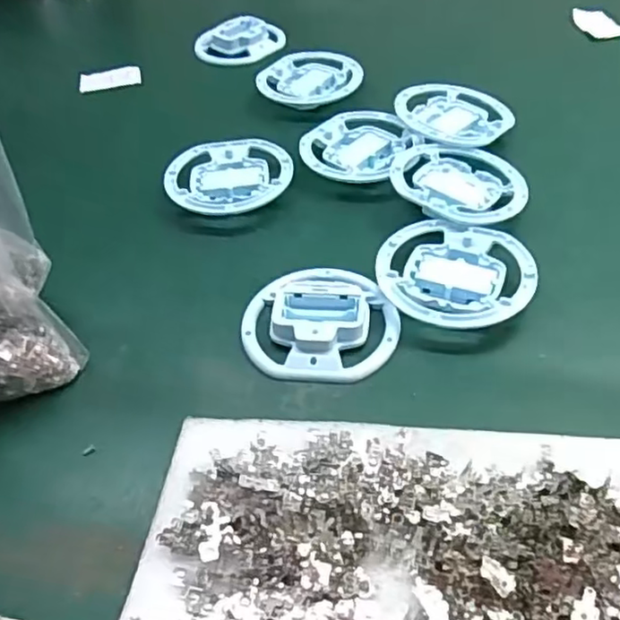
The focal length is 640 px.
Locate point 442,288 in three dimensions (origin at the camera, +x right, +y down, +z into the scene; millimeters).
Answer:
(92, -15, 444)

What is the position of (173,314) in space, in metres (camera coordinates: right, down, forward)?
(-0.098, 0.004, 0.459)

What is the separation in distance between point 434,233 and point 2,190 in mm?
295

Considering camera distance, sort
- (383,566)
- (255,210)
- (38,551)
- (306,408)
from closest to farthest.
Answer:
1. (383,566)
2. (38,551)
3. (306,408)
4. (255,210)

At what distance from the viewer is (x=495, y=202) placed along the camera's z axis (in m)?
0.504

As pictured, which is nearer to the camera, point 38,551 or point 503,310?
point 38,551

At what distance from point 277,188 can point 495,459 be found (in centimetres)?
29.3

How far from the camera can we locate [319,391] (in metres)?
0.402

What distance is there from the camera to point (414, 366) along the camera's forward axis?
409mm

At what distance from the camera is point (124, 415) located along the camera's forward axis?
402 millimetres

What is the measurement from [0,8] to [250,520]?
952mm

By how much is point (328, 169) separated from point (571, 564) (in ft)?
1.191

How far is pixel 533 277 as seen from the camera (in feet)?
1.418

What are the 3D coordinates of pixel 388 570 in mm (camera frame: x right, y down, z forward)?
(38, 126, 310)

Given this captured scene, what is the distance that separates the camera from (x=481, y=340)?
0.419 meters

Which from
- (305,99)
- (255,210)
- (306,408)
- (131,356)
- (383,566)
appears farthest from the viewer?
(305,99)

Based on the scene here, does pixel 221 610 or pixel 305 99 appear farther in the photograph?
pixel 305 99

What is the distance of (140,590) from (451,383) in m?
0.213

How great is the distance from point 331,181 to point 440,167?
9.2 centimetres

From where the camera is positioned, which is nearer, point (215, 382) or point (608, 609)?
point (608, 609)

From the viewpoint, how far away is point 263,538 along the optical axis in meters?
0.317

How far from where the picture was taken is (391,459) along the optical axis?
346mm

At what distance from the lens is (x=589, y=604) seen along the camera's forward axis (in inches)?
10.85
